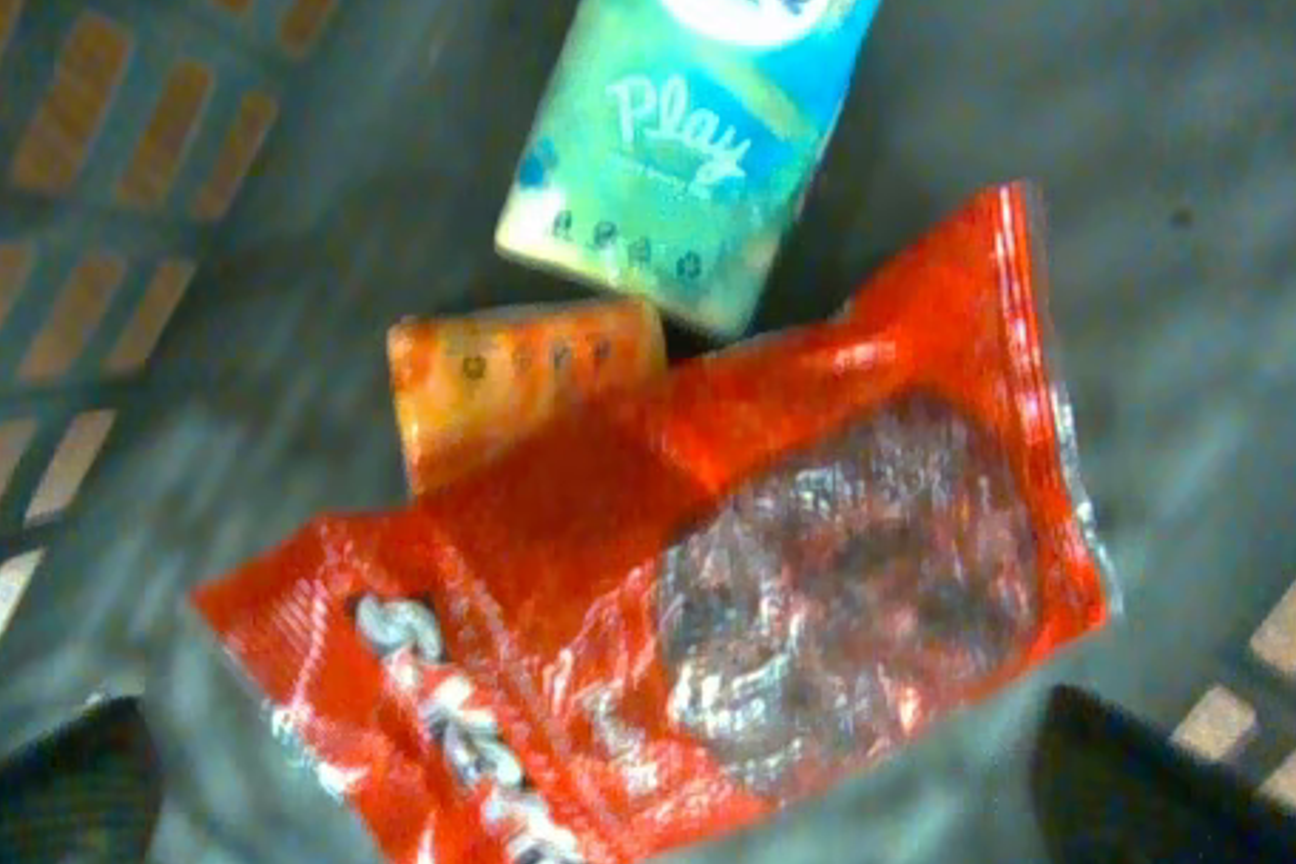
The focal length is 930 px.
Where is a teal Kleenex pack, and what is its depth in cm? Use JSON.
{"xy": [729, 4], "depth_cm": 16.6}
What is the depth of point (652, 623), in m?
0.152
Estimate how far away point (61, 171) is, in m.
0.138
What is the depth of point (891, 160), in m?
0.196
